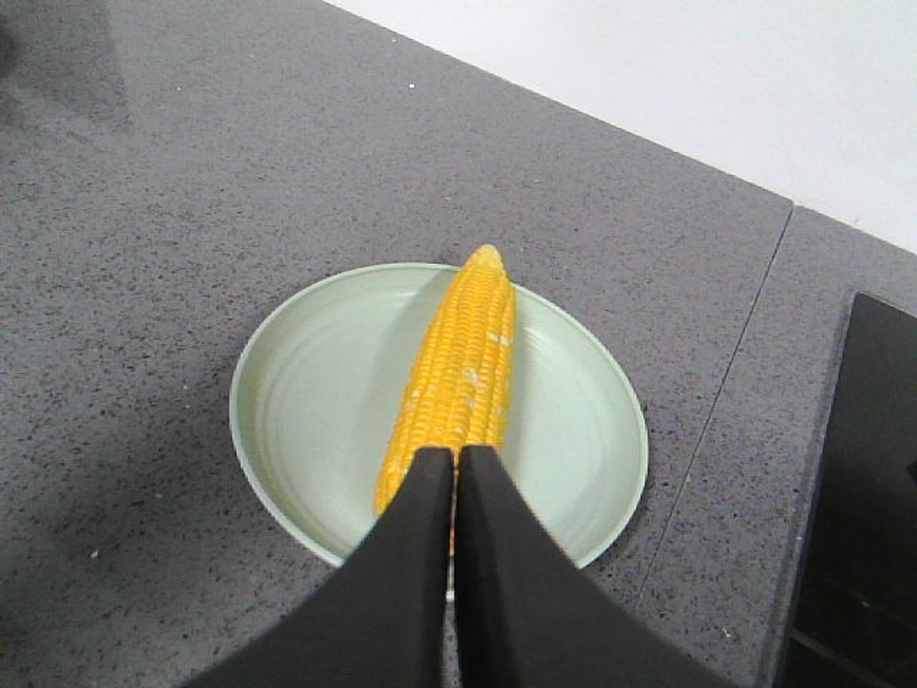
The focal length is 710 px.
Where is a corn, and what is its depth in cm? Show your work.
Position in the image: (456, 393)
Edges: (411, 372), (509, 401)
Span in pixels = √((509 − 411)² + (401 − 372)²) = 102 px
Actual span ≈ 4.6 cm
Depth = focal length × actual span / span in pixels = 710 × 4.6 / 102 = 32.0 cm
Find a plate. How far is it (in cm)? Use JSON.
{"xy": [320, 379], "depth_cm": 35.4}
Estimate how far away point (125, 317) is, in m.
0.371
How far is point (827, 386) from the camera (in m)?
0.437
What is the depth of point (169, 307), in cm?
38.2
